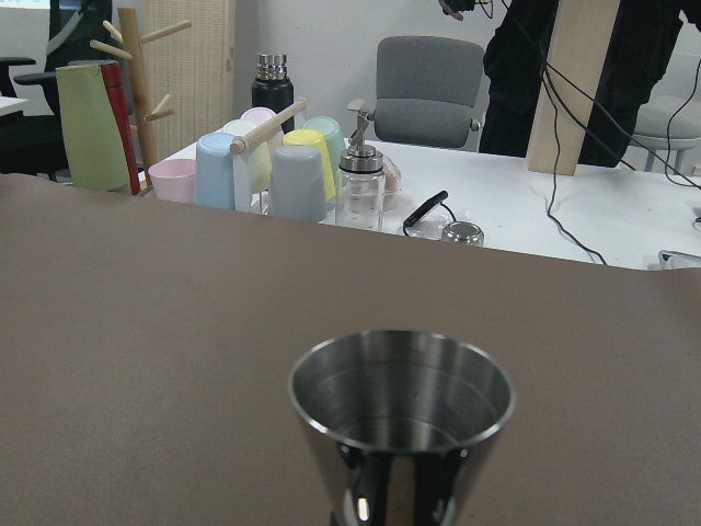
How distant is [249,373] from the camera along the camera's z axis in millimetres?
357

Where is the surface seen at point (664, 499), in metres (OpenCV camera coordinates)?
(0.175, 0.131, 0.283)

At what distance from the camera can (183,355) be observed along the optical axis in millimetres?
370

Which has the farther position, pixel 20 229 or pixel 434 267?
pixel 20 229

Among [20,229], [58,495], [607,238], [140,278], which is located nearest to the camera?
[58,495]

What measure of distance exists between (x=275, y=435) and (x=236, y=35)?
2.369 metres

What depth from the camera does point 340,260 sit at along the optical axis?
1.641 ft

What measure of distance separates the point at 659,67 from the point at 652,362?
1.149 meters

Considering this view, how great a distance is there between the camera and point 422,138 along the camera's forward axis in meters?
2.172

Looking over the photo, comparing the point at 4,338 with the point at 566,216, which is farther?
the point at 566,216

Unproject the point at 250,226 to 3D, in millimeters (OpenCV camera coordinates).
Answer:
(-110, -43, 555)

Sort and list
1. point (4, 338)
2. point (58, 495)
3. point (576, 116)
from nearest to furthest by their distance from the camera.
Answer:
point (58, 495) < point (4, 338) < point (576, 116)

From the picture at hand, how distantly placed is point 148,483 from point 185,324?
0.145 metres

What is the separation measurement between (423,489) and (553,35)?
40.44 inches

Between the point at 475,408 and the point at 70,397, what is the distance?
27.5 centimetres

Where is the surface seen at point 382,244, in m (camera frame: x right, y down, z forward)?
(0.033, -0.022, 0.531)

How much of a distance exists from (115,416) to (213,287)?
0.153 meters

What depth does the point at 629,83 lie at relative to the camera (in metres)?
1.243

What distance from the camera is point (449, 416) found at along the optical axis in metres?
0.188

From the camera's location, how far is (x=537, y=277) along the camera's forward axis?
48.7cm

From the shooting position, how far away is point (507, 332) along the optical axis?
41.1cm

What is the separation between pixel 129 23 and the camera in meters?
0.711

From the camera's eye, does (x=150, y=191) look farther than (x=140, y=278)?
Yes
